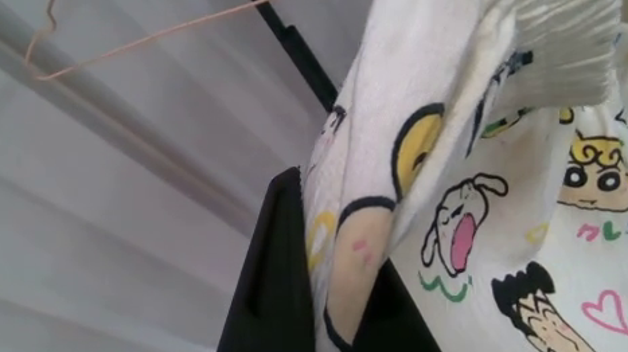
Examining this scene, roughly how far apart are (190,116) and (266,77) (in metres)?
0.28

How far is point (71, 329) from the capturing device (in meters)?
0.95

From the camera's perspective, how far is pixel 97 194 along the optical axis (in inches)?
35.91

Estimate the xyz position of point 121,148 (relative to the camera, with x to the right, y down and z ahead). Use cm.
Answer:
(-42.7, -6.1, 92.8)

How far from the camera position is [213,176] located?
113.2cm

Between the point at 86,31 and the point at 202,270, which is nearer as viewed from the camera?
the point at 86,31

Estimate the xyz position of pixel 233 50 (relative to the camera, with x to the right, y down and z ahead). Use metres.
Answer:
(-0.209, -0.316, 1.104)

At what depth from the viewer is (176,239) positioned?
3.593 ft

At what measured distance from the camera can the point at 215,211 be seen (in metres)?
1.17

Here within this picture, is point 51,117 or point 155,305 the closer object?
point 51,117

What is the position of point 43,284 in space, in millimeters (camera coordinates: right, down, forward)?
(-582, 232, 871)

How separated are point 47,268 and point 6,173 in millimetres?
225

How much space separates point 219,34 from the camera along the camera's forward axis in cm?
106.4

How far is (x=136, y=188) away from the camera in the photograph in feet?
3.21

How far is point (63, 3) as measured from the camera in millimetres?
785

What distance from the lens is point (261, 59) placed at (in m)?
1.19

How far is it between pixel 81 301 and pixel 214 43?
2.246 ft

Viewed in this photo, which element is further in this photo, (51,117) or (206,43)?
(206,43)

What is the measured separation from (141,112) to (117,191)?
0.612 ft

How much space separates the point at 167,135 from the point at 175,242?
0.28 meters
